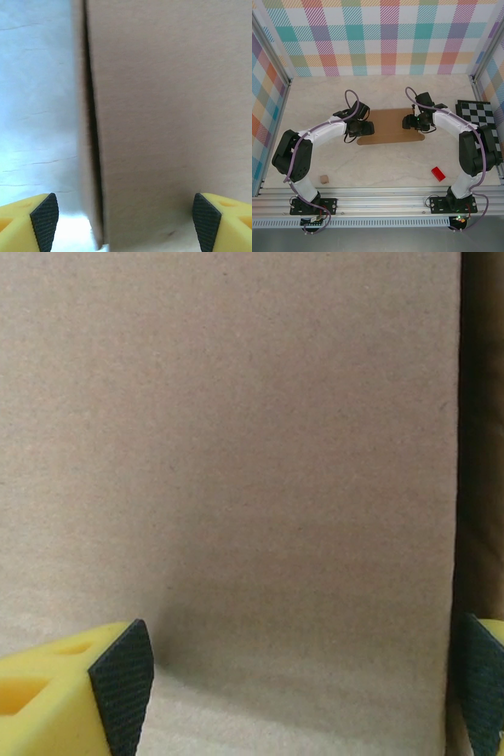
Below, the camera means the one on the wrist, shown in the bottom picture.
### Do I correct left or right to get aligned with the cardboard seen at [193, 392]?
left

